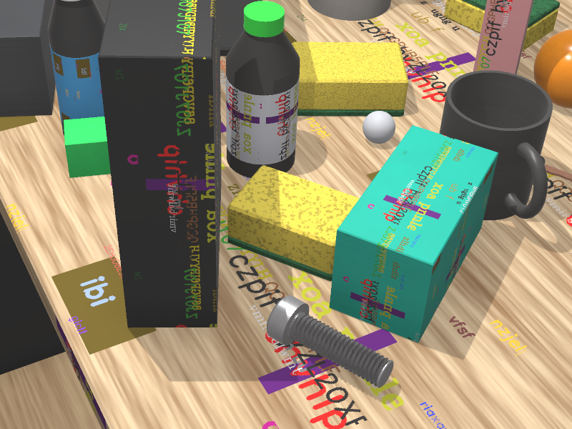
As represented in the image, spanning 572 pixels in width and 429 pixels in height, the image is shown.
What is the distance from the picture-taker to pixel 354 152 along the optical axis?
2.625 feet

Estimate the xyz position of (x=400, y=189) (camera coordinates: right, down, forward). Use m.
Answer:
(0.077, -0.017, 0.650)

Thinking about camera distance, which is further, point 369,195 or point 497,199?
point 497,199

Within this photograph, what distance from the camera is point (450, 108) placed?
2.322 feet

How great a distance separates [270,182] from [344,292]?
0.359 ft

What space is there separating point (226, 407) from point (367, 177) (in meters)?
0.25

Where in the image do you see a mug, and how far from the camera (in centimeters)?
[512,146], 69.5 centimeters

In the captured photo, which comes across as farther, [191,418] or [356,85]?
[356,85]

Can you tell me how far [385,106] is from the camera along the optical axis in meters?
0.83

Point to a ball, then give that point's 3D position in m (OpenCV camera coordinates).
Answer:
(379, 126), at (0.077, -0.072, 0.791)

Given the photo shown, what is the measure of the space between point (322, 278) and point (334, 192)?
65 mm

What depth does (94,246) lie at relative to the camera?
0.70m

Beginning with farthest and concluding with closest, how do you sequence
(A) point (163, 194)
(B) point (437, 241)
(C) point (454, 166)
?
(C) point (454, 166) → (B) point (437, 241) → (A) point (163, 194)

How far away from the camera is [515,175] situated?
71.6 centimetres

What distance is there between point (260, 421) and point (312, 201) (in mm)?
174

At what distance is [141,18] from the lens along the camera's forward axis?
534 millimetres

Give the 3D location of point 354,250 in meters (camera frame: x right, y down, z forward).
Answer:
(0.045, 0.023, 0.621)

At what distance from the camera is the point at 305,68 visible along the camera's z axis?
2.706 feet

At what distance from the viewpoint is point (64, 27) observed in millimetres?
725
